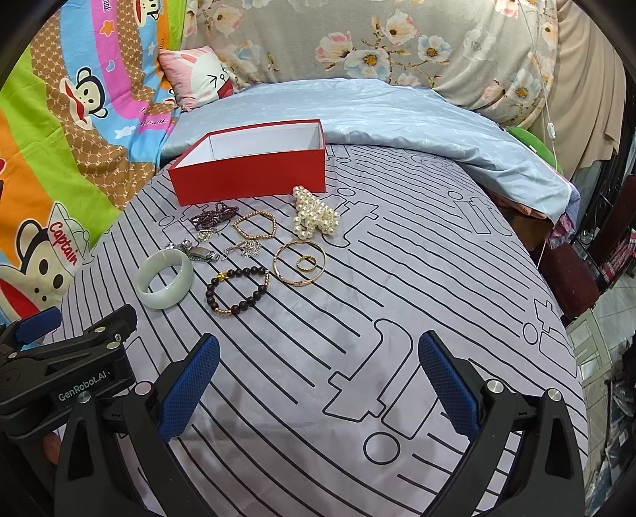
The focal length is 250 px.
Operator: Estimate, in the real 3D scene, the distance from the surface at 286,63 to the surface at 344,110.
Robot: ~67.8 centimeters
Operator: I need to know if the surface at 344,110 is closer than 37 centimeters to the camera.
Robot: no
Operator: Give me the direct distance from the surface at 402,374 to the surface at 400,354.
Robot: ~1.7 centimeters
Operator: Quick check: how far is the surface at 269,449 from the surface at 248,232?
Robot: ~23.2 centimeters
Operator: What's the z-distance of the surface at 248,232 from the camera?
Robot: ~28.5 centimeters
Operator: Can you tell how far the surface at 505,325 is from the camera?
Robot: ~18.7 centimeters
